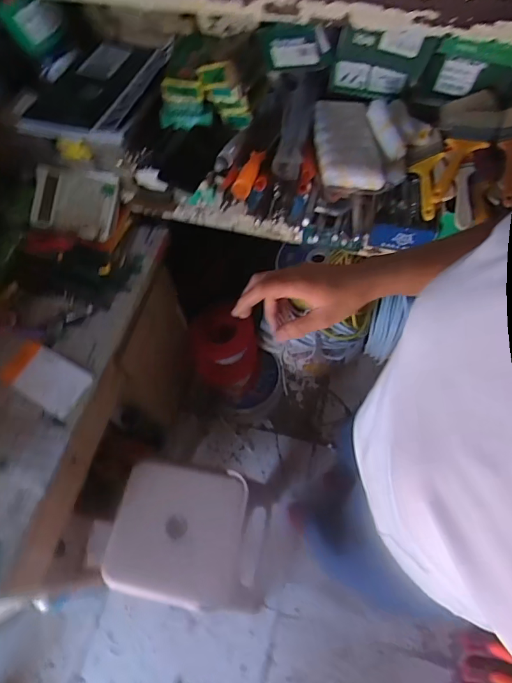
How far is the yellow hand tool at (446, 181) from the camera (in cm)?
78.4
